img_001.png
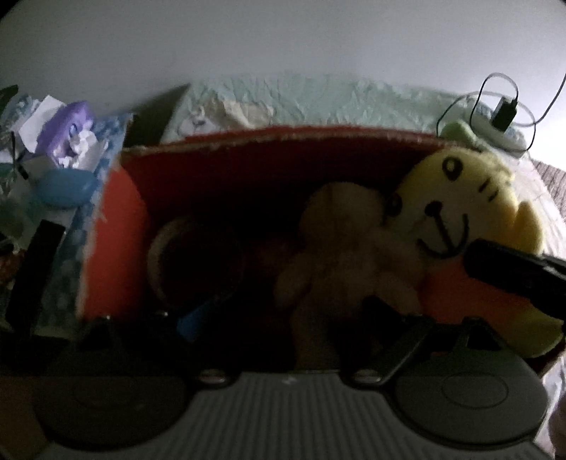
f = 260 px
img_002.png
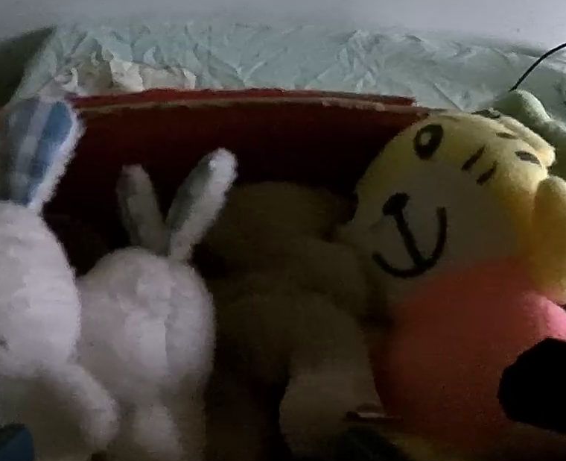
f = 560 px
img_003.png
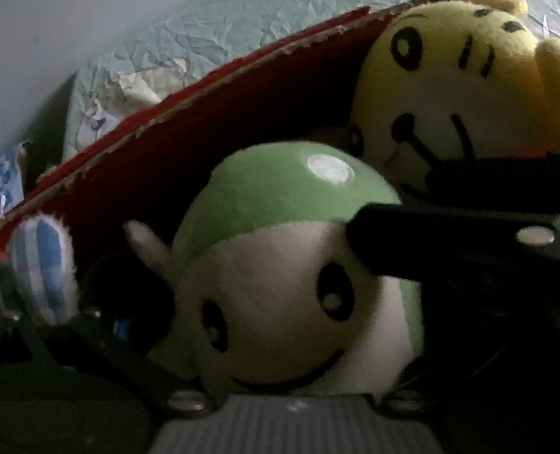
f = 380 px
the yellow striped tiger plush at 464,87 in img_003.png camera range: 0.116 m.
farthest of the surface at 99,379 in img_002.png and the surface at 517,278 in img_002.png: The surface at 517,278 in img_002.png.
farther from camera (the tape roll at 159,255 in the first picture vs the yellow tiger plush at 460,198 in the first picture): The tape roll.
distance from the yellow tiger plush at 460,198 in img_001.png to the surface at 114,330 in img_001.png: 0.196 m.
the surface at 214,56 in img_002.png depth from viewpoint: 0.547 m.
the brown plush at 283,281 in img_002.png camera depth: 0.244 m.
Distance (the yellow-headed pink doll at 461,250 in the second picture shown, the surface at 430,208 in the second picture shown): 0.023 m.
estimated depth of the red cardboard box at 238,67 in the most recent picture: 0.158 m.
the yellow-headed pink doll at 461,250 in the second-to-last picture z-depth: 0.217 m.
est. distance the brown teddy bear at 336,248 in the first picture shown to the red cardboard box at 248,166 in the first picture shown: 0.082 m.
